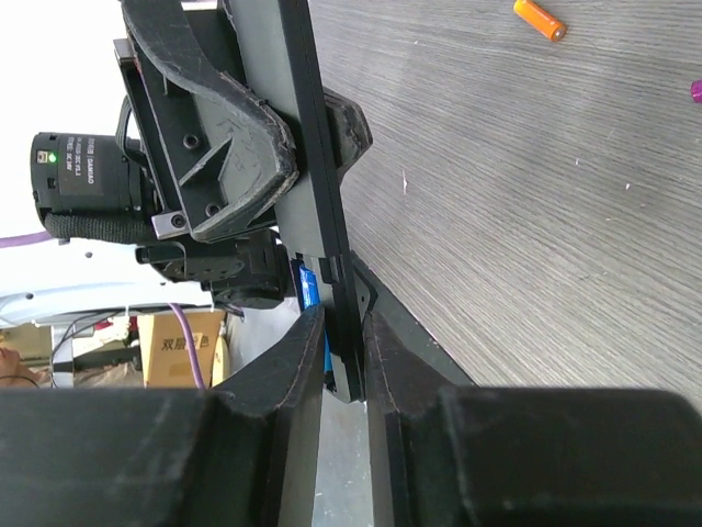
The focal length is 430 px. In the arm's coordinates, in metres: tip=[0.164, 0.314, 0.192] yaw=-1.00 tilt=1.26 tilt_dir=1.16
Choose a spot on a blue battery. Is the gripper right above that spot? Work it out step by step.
Blue battery: at (312, 288)
Going straight down, the gripper lands at: (618, 304)
Offset right in the image ≈ -0.002 m
Offset up in the image ≈ 0.010 m
Image right, in the arm's axes = (cos(yaw), sin(yaw)) = (cos(-1.00), sin(-1.00)) = (0.540, -0.841)
Image up, in the arm's axes = (-sin(yaw), cos(yaw)) = (0.841, 0.540)
Move = offset right · image right + offset up · image up = -0.002 · (0.540, -0.841) + 0.010 · (0.841, 0.540) = (0.007, 0.007) m
New position = tip + move = (0.164, 0.314) + (0.007, 0.007) = (0.171, 0.321) m
Distance to move = √(0.007² + 0.007²) = 0.010 m
Lined up (within 0.02 m)? 0.010 < 0.02, so yes
